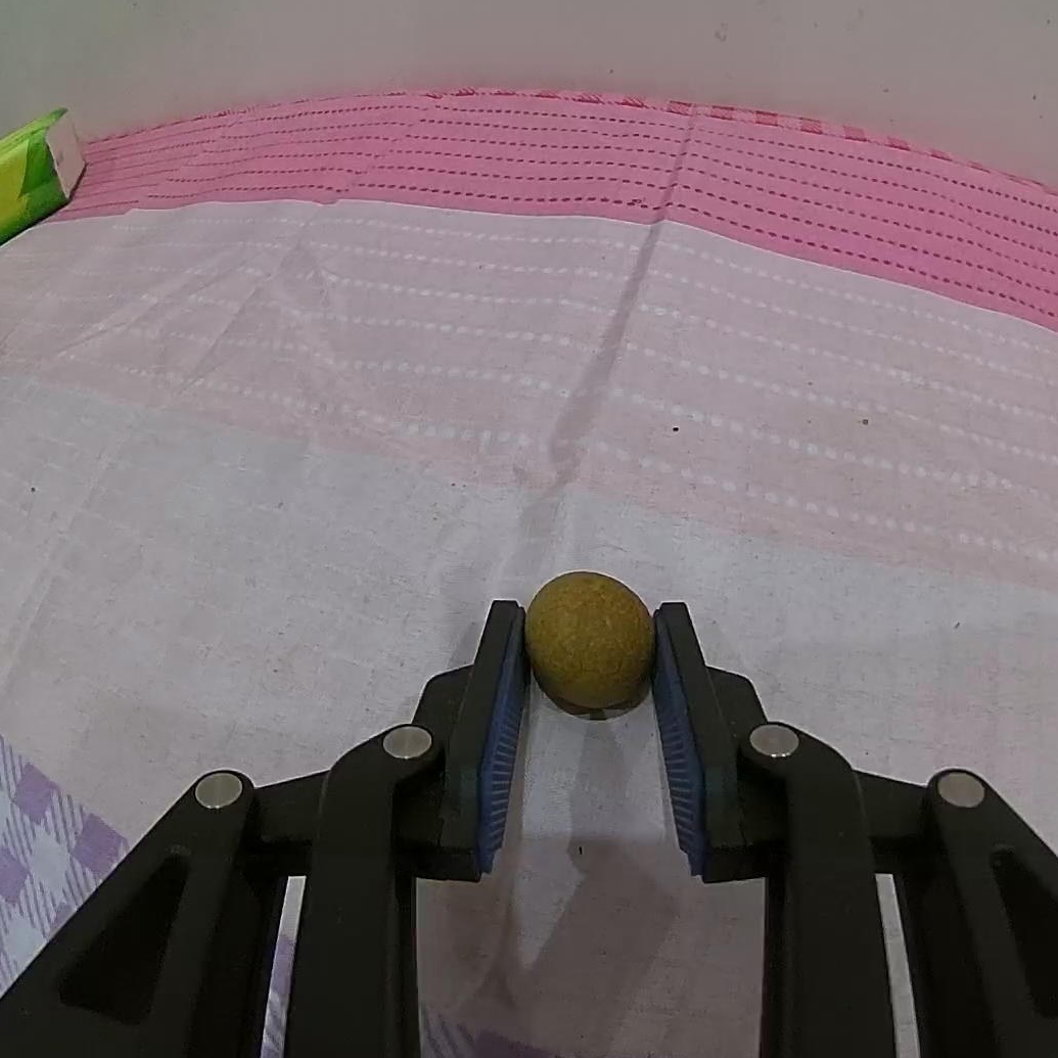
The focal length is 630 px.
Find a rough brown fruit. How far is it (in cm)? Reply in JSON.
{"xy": [587, 627], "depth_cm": 10.8}
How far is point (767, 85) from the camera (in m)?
0.301
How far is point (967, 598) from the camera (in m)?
0.129
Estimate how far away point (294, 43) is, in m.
0.322
